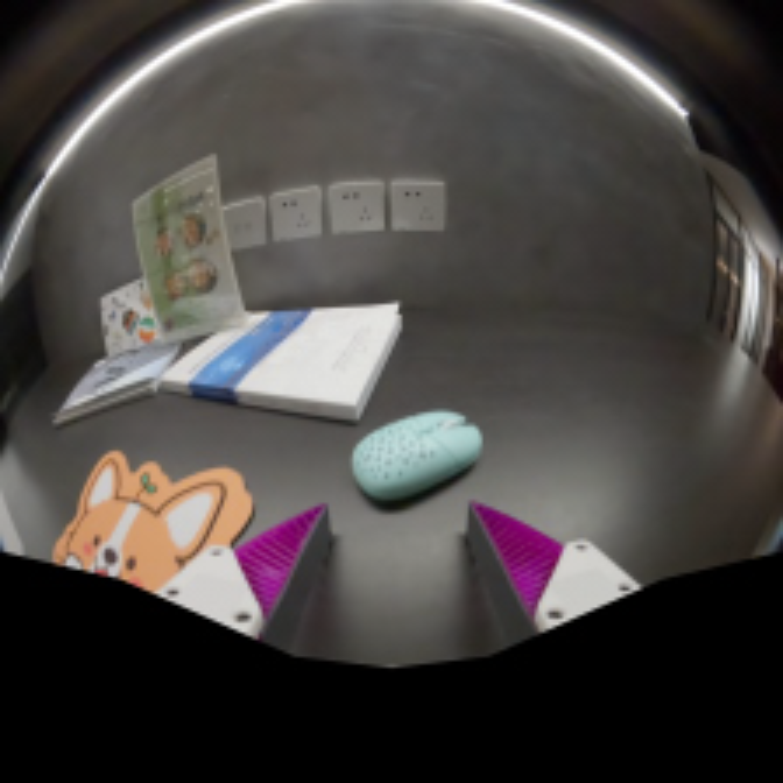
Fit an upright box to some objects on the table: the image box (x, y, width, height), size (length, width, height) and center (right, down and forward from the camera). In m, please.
1. light blue computer mouse: [353, 412, 129, 88], [0.099, 0.050, 0.036], [0.021, 0.051, 0.230] m

